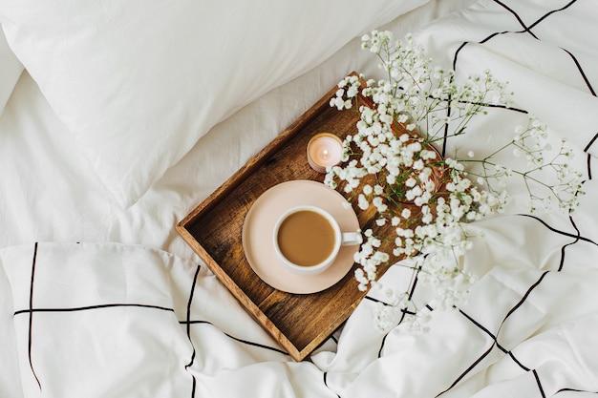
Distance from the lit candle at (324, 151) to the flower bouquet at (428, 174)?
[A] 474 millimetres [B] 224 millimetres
[B]
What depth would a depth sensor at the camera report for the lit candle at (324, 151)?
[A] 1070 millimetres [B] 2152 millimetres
[A]
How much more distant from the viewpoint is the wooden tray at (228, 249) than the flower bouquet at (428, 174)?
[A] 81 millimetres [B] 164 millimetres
[B]
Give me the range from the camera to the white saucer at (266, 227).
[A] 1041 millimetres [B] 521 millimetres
[A]
